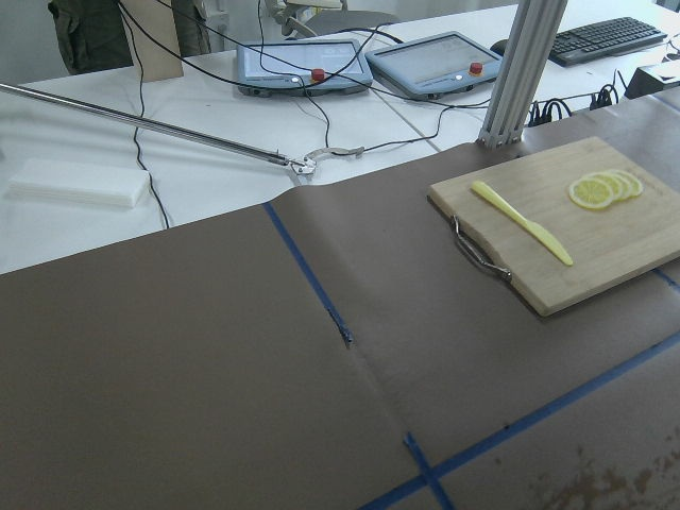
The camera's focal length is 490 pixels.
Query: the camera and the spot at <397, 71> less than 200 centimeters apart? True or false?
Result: True
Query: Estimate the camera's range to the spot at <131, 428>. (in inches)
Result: Maybe 17.5 inches.
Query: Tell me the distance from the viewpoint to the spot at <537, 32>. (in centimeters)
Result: About 65.8 centimeters.
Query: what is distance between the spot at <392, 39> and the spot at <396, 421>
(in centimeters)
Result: Close to 106.3 centimeters.
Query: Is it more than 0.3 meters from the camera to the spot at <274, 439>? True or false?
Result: True
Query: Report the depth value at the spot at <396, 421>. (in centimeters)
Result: The camera is 46.4 centimeters from the spot at <396, 421>.
